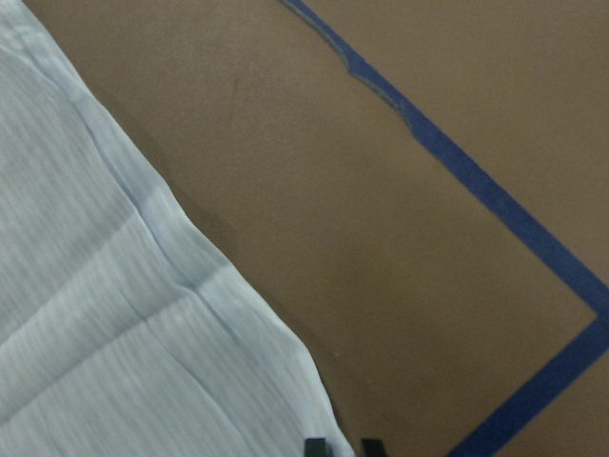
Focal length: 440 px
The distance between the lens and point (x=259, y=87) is 19.8 cm.
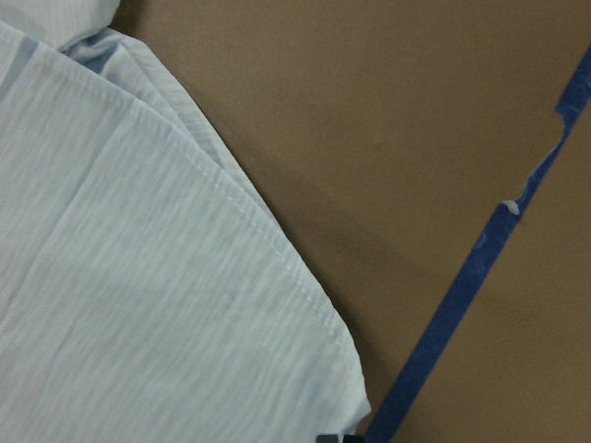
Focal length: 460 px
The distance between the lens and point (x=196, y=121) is 20.1 cm.
